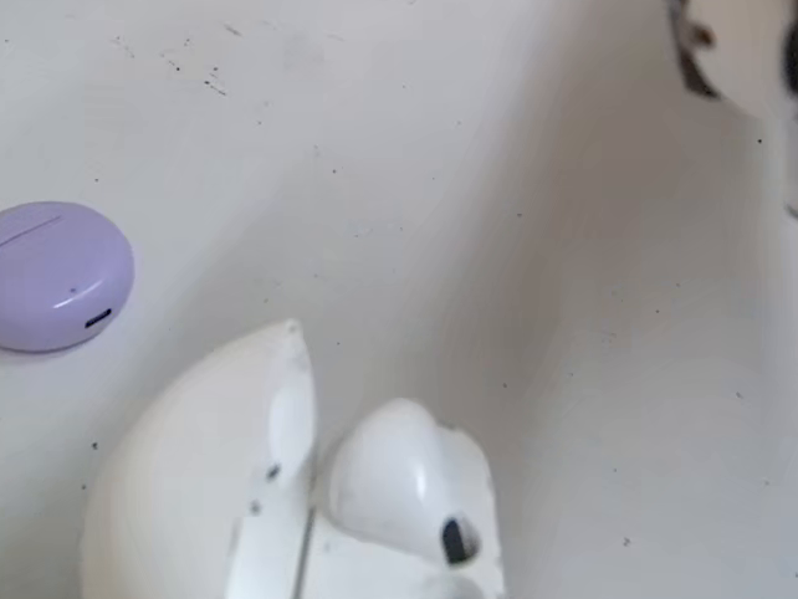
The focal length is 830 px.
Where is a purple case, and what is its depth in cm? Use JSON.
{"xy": [42, 274], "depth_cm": 23.8}
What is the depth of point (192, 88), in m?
0.362
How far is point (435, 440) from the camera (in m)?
0.085
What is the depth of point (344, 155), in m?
0.342
